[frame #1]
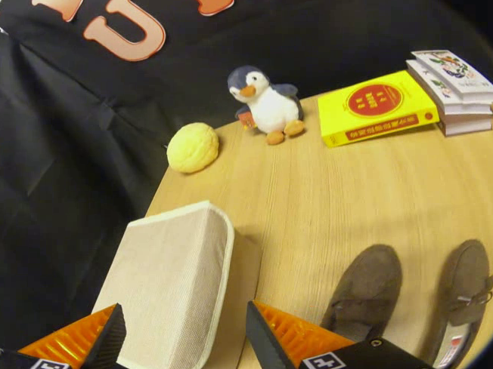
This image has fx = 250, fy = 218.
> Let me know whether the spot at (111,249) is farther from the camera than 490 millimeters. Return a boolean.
True
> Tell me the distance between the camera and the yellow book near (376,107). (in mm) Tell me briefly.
458 millimeters.
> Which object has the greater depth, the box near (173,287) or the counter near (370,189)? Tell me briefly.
That's the counter.
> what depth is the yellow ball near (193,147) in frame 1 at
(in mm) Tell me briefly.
Approximately 696 millimeters.
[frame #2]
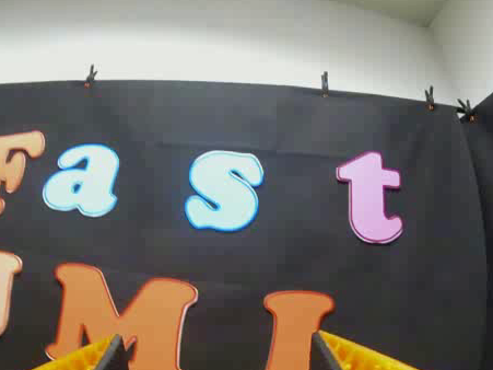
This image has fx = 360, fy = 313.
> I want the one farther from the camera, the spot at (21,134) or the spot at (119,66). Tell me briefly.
The spot at (119,66) is further.
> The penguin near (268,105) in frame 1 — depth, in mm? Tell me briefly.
Depth: 592 millimeters.
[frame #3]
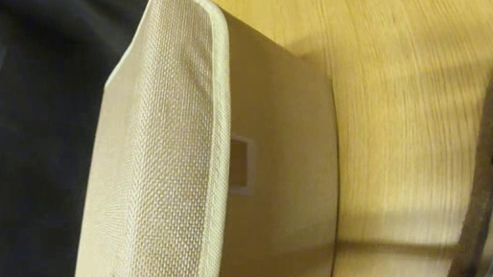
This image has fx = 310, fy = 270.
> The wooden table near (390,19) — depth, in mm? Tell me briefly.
The wooden table near (390,19) sits about 277 millimeters away.
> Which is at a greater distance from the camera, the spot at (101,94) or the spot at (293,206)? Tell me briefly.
My answer is the spot at (101,94).
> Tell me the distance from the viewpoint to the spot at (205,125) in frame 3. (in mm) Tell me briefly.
I'd say 142 millimeters.
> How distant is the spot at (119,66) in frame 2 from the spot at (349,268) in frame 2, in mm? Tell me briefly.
About 1549 millimeters.
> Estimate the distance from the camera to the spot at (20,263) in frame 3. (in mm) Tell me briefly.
Its depth is about 704 millimeters.
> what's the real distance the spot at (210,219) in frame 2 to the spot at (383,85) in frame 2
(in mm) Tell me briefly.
Close to 1510 millimeters.
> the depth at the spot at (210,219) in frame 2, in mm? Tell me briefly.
961 millimeters or so.
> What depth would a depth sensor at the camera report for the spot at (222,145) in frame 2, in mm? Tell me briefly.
1060 millimeters, roughly.
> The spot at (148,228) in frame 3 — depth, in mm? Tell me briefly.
Around 118 millimeters.
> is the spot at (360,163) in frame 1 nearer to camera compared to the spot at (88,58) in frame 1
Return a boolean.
True
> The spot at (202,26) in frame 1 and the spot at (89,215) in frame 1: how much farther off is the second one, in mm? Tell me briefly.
Estimated 276 millimeters.
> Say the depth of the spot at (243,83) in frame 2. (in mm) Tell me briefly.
Around 1161 millimeters.
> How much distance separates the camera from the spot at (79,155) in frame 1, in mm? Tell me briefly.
Estimated at 958 millimeters.
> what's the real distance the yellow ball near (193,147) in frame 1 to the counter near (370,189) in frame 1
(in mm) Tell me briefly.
Somewhere around 491 millimeters.
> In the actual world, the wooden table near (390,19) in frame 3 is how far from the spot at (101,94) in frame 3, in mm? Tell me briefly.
That's roughly 979 millimeters.
